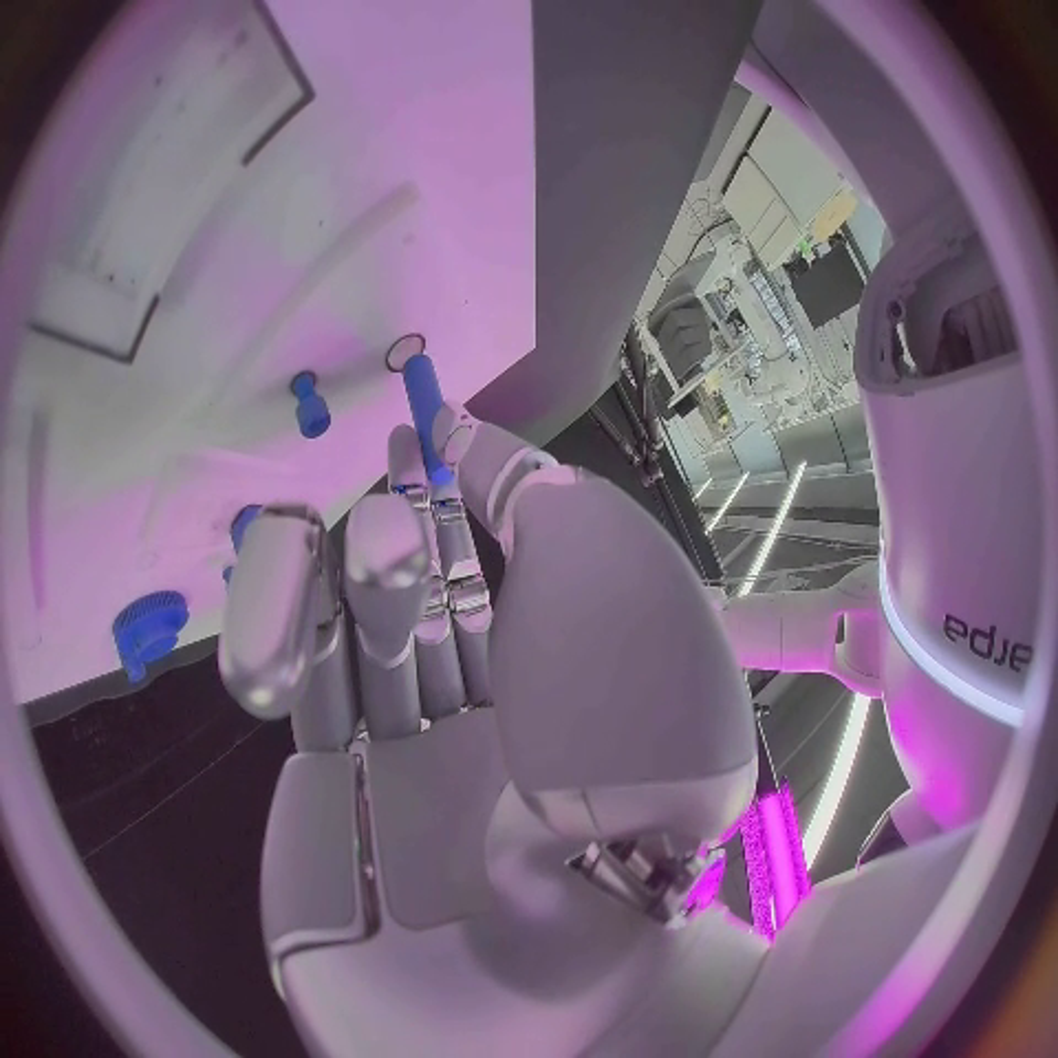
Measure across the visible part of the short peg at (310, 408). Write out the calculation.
True size ≈ 2.4 cm
Edges: (302, 373), (318, 438)
Apparent size = √((318 − 302)² + (438 − 373)²) = 67 px
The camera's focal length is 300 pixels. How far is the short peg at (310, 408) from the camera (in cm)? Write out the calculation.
Depth = focal length × true size / apparent size = 300 × 2.4 / 67 = 10.7 cm
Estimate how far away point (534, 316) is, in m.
0.200
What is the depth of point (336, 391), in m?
0.124
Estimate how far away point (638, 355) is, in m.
0.561
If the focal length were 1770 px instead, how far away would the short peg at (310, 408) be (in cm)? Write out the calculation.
Depth = focal length × true size / apparent size = 1770 × 2.4 / 67 = 63.4 cm
